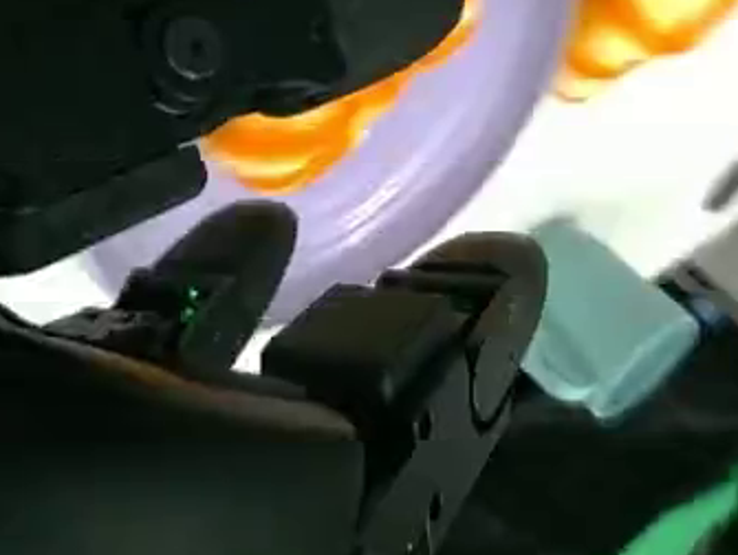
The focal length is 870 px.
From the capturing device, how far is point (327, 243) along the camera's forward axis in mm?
354

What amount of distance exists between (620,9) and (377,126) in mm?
108

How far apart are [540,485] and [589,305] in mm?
549

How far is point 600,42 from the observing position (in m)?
0.35

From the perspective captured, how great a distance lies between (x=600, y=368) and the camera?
1.504 feet

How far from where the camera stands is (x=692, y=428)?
1.04 m

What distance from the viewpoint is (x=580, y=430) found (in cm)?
102.0

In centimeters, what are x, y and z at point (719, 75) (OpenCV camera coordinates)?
(21.0, -12.1, 50.8)

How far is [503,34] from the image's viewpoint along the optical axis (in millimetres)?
329

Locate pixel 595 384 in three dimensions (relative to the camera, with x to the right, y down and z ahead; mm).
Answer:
(120, 57, 460)

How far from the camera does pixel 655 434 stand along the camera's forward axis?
102.8cm

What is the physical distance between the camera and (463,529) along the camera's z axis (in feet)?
3.05

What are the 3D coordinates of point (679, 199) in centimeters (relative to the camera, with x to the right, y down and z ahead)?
(22.2, -5.6, 61.3)

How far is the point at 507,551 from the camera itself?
0.92m

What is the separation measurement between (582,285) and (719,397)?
0.69 meters
